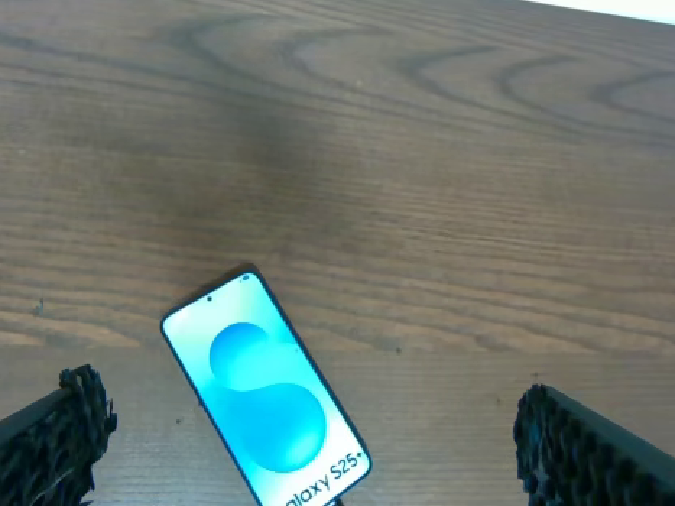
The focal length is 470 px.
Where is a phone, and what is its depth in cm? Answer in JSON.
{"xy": [285, 427], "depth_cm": 30.5}
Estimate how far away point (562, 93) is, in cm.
45.2
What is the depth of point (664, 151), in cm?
45.4
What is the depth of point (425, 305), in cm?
35.9
